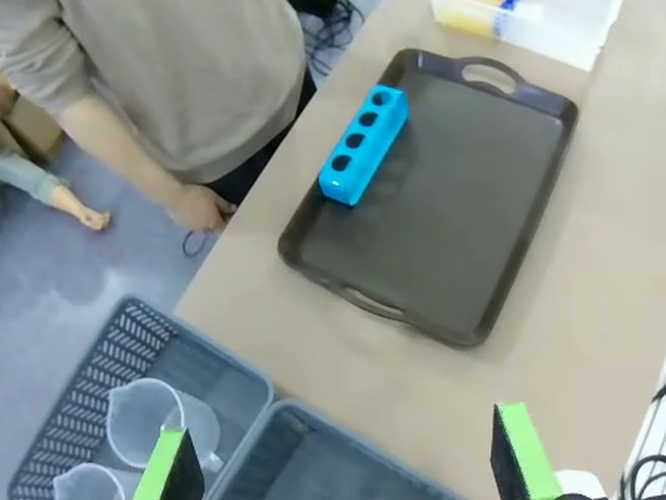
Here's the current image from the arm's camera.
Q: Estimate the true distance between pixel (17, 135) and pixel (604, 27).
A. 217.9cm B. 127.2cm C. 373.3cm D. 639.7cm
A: A
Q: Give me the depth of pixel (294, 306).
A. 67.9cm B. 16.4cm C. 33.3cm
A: A
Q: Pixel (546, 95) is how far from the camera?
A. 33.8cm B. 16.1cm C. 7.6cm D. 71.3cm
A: D
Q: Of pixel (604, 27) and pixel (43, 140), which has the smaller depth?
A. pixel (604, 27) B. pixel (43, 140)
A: A
